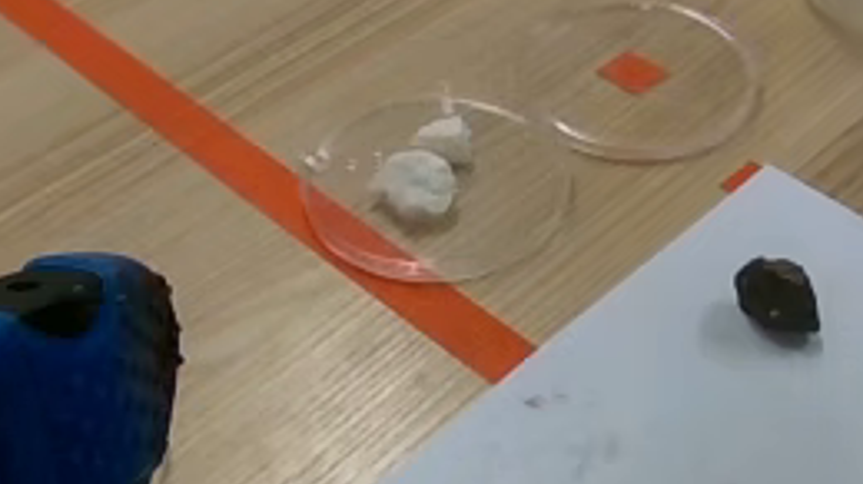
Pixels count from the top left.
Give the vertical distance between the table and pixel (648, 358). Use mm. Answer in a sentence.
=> Its height is 0 millimetres.
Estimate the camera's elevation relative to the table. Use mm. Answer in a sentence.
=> It's 306 millimetres up.
